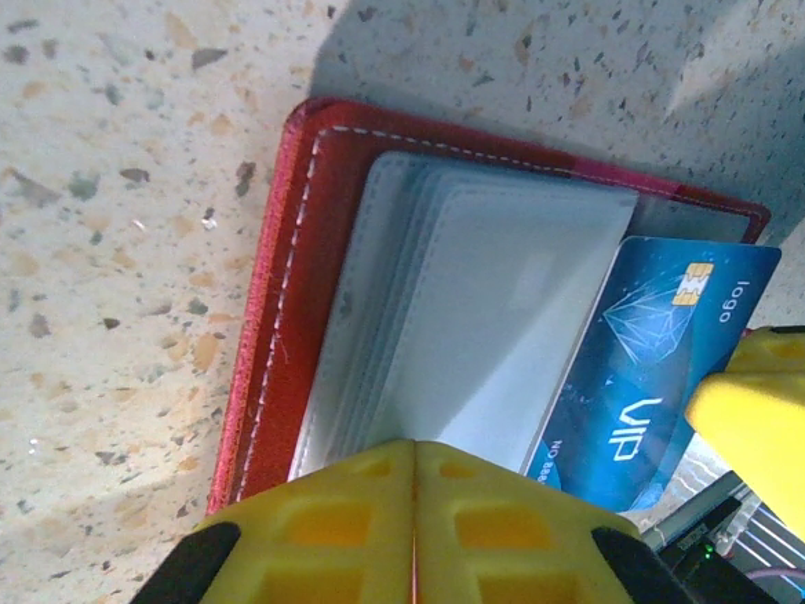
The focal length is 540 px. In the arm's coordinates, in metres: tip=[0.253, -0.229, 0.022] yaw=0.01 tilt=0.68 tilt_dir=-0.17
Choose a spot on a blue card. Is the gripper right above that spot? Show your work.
Blue card: at (648, 384)
Where the gripper would land: (370, 422)
Offset right in the picture ≈ 0.068 m
Offset up in the picture ≈ -0.017 m, ignoring height (the point only appears above the landing spot because of the viewpoint)
Picture right, in the arm's axes = (cos(yaw), sin(yaw)) = (cos(0.01), sin(0.01)) = (1.000, 0.010)
Picture up, in the arm's axes = (-sin(yaw), cos(yaw)) = (-0.010, 1.000)
Move = offset right * picture right + offset up * picture up = 0.068 * (1.000, 0.010) + (-0.017) * (-0.010, 1.000) = (0.068, -0.016) m
New position = tip + move = (0.253, -0.229) + (0.068, -0.016) = (0.321, -0.245) m
Distance to move = sqrt(0.068^2 + (-0.016)^2) = 0.070 m
Lined up (within 0.02 m)? 0.070 >= 0.02, so no
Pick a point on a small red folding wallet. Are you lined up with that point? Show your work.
Small red folding wallet: at (272, 313)
Where the gripper would land: (370, 422)
Offset right in the picture ≈ -0.017 m
Offset up in the picture ≈ 0.037 m
Picture right, in the arm's axes = (cos(yaw), sin(yaw)) = (cos(0.01), sin(0.01)) = (1.000, 0.010)
Picture up, in the arm's axes = (-sin(yaw), cos(yaw)) = (-0.010, 1.000)
Move = offset right * picture right + offset up * picture up = -0.017 * (1.000, 0.010) + 0.037 * (-0.010, 1.000) = (-0.017, 0.037) m
New position = tip + move = (0.253, -0.229) + (-0.017, 0.037) = (0.236, -0.192) m
Distance to move = sqrt((-0.017)^2 + 0.037^2) = 0.041 m
Lined up (within 0.02 m)? 0.041 >= 0.02, so no
